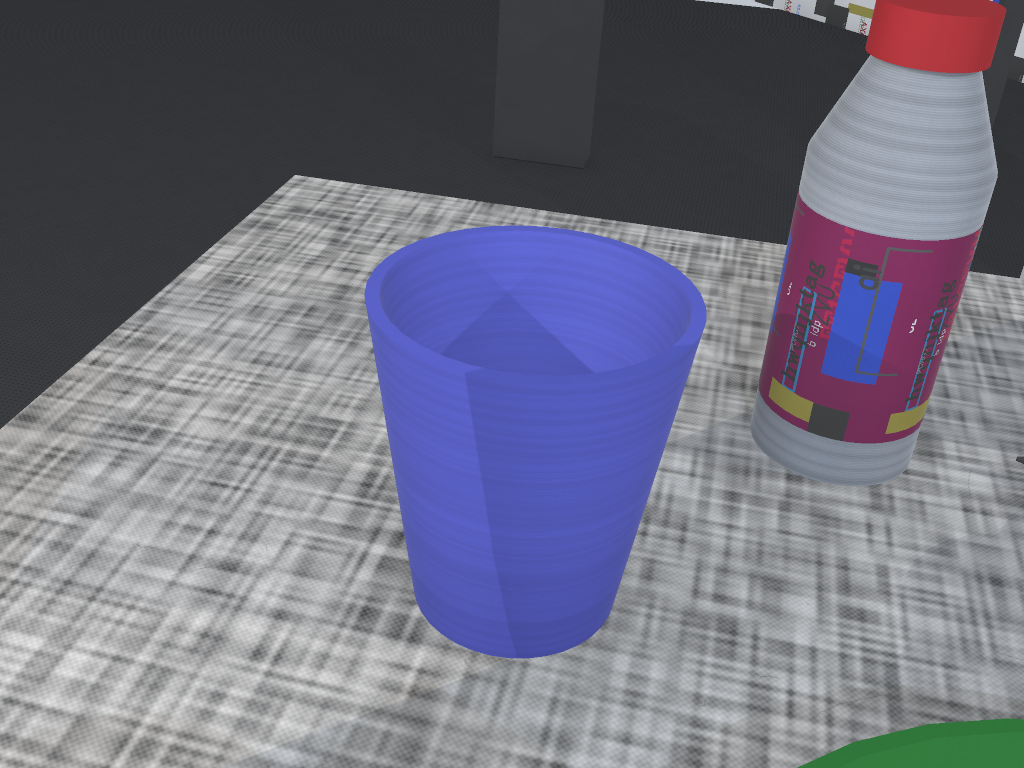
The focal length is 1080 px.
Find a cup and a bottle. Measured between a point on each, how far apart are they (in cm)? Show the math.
Cup: pixel (525, 449), depth ≈ 20.5 cm
Bottle: pixel (881, 246), depth ≈ 27.2 cm
Gap in the image plane ≈ 10.2 cm
Depth gap = 27.2 − 20.5 = 6.7 cm
Total distance = √(gap in the image plane² + depth gap²) = √(10.2² + 6.7²) = 12.2 cm
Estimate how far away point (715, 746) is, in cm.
22.8
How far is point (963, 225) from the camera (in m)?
0.270
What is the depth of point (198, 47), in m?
3.303
